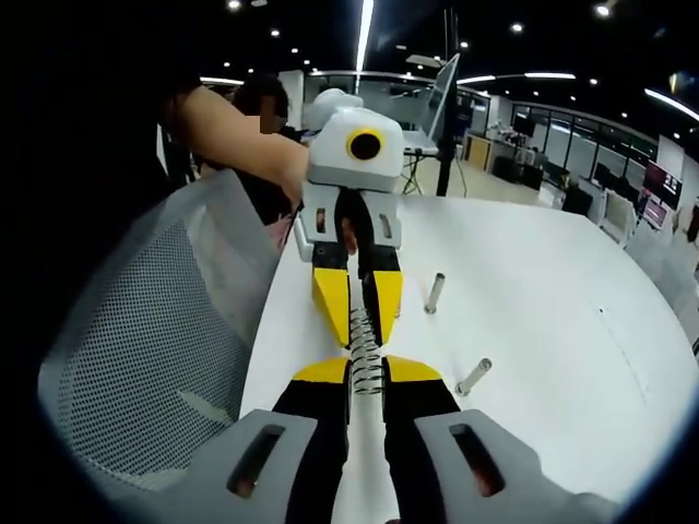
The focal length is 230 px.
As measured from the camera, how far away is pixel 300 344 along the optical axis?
0.24 m

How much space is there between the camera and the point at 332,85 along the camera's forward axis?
4.53 metres

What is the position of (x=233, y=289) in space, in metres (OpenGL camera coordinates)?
(-0.160, -0.039, -0.265)

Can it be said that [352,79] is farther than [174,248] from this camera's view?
Yes

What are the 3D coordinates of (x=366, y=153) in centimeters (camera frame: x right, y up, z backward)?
(0.6, 7.8, -15.8)

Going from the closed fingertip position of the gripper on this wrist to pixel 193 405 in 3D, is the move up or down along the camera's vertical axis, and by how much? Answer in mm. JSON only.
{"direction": "down", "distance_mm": 84}

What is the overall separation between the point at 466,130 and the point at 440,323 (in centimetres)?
582.6

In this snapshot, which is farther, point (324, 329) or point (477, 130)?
point (477, 130)

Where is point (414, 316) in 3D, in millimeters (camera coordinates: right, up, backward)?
(71, -71, -278)

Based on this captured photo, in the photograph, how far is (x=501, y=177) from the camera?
3.93 metres

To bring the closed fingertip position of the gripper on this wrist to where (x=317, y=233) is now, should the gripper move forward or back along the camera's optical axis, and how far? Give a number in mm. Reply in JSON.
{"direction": "forward", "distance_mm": 33}

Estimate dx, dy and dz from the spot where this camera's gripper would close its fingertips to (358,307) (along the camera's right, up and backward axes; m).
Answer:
(-0.003, 0.001, -0.164)

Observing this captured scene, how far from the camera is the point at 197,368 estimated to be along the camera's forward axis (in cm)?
17.7

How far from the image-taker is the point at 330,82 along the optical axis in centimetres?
447.9

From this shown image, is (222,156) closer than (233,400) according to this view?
No

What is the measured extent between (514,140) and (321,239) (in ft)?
18.13

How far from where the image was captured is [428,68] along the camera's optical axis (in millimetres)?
3904

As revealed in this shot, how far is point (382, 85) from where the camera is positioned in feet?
14.52

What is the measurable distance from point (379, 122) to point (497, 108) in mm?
6653

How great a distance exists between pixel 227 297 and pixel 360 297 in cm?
17.4

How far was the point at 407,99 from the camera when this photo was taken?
4.52 meters

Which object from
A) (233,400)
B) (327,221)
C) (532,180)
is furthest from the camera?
(532,180)

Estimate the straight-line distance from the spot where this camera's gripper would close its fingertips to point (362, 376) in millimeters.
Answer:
11

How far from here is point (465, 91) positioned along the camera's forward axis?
13.981 ft

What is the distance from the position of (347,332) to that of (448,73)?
567mm

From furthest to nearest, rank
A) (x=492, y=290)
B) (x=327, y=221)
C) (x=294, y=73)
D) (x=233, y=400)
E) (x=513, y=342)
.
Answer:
(x=294, y=73) → (x=492, y=290) → (x=513, y=342) → (x=233, y=400) → (x=327, y=221)

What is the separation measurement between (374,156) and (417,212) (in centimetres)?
40.1
